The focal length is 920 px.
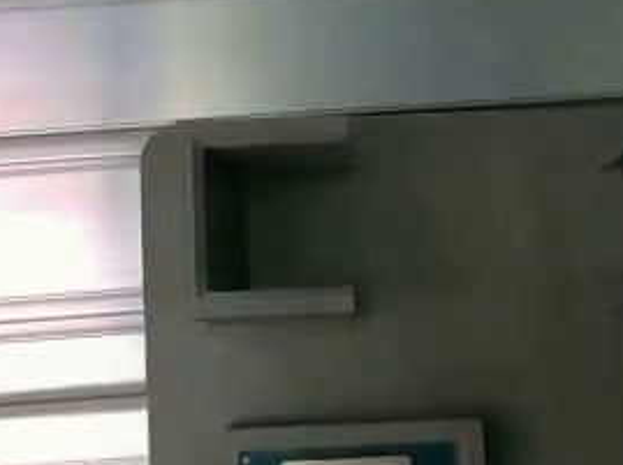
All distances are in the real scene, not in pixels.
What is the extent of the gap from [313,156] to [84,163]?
64mm

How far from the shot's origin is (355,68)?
0.225 m

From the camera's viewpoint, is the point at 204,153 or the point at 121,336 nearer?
the point at 204,153

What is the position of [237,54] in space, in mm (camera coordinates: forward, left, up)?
(226, 18, 43)

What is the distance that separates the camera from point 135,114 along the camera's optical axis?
0.737 ft

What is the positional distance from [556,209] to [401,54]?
0.173ft

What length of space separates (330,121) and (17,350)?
3.82 inches

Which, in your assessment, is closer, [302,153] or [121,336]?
[302,153]

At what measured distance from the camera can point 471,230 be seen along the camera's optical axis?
0.215 meters

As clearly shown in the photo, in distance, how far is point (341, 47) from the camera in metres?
0.225

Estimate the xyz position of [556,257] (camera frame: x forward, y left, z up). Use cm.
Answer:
(21.3, -5.8, -0.6)

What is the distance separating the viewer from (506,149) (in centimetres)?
21.7

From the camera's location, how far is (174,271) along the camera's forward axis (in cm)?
21.5

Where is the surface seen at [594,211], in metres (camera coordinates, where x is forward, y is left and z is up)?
(0.214, -0.067, 0.005)

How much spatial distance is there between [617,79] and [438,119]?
4.6 centimetres

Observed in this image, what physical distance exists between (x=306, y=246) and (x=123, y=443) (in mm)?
64

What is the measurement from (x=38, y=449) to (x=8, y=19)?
0.103 metres

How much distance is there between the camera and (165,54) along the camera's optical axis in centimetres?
22.6

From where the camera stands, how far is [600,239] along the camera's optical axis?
0.214 metres

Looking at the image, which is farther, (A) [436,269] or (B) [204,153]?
(A) [436,269]

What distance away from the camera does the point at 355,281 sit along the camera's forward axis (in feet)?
0.702
